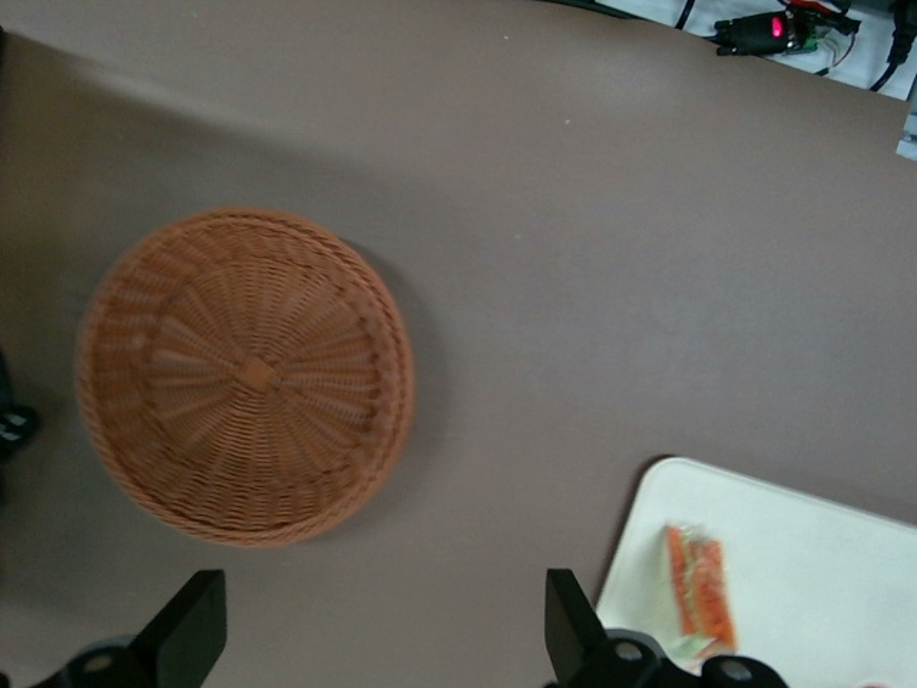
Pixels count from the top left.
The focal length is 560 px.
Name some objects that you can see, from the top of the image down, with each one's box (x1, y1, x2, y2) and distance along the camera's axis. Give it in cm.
brown wicker basket: [77, 208, 414, 546], 51.2 cm
white tray: [596, 457, 917, 688], 53.3 cm

